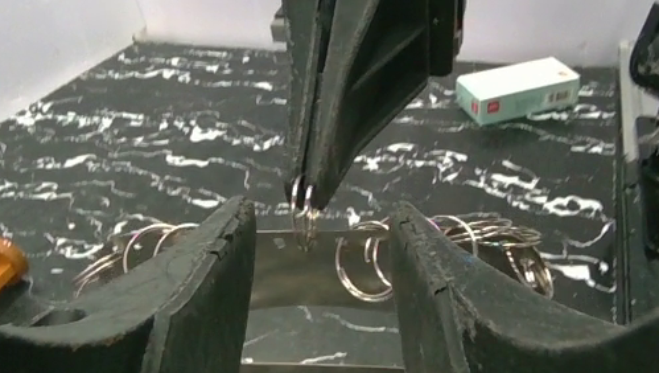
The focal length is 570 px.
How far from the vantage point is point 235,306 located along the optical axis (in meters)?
0.12

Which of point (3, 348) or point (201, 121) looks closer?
point (3, 348)

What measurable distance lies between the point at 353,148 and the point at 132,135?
52.3 centimetres

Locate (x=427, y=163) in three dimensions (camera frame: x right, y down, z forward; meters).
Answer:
(0.092, -0.022, 0.538)

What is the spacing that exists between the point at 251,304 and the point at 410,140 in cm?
24.5

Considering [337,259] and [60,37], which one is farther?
[60,37]

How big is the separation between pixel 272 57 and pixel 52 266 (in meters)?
0.43

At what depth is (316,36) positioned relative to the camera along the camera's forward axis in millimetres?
171

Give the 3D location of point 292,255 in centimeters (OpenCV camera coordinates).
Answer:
(-2.9, 5.4, 45.5)

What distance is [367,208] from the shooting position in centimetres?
49.5

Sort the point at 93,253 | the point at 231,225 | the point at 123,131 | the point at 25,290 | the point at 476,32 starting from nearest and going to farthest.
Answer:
the point at 231,225 → the point at 25,290 → the point at 93,253 → the point at 123,131 → the point at 476,32

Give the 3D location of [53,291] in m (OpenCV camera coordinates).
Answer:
(-0.215, 0.081, 0.450)

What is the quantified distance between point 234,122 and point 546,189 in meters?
0.34

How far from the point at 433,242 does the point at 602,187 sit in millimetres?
430

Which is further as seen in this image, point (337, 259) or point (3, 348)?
point (337, 259)

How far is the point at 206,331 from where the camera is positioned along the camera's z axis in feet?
0.31

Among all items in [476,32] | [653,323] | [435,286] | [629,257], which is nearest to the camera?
[653,323]

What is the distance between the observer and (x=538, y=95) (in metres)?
0.58

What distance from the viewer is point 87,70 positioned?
2.717 ft

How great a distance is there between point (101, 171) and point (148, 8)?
1.441 ft

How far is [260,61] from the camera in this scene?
790 millimetres

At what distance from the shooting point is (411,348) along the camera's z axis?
0.11 metres

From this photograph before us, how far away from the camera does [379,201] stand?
500 millimetres
